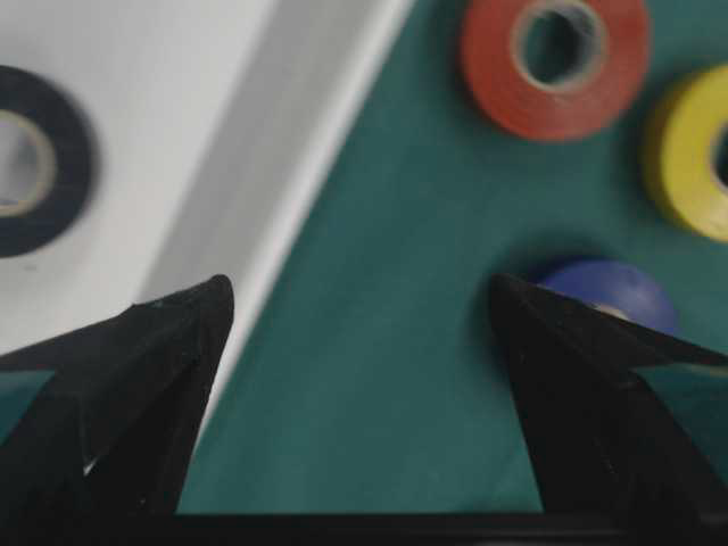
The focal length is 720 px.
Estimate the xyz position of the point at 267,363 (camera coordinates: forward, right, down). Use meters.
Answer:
(0.303, -0.036, 0.040)

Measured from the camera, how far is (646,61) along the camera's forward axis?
28.2 cm

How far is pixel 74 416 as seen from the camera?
0.302ft

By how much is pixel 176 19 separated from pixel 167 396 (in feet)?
0.586

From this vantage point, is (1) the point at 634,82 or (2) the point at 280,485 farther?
(2) the point at 280,485

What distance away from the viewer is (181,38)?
0.272 m

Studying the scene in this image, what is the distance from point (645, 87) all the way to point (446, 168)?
0.302 feet

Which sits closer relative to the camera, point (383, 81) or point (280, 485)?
point (383, 81)

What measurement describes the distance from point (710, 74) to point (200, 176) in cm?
20.8

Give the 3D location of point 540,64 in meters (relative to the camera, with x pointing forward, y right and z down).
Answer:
(0.295, 0.076, -0.083)

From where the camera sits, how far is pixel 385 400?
0.314 meters

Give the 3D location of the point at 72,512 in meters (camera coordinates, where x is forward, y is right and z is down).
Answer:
(0.093, -0.036, 0.031)

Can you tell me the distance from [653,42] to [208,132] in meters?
0.187

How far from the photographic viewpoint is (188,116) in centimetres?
27.8

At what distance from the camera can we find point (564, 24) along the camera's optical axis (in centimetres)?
29.3

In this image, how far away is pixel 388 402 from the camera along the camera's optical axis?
0.314 m

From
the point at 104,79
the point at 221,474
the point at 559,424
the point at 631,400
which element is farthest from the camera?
the point at 221,474

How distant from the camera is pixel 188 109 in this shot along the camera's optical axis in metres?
0.277

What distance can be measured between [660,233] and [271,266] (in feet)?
0.578

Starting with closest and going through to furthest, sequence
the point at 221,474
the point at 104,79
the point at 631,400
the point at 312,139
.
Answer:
1. the point at 631,400
2. the point at 312,139
3. the point at 104,79
4. the point at 221,474

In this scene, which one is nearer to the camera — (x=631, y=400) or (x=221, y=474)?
(x=631, y=400)

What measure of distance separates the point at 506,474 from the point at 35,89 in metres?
0.251

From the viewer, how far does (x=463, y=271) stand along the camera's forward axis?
1.010ft
